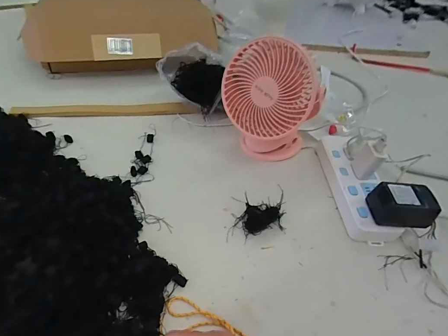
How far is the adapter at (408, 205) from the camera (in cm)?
40.6
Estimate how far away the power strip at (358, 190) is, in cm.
48.4
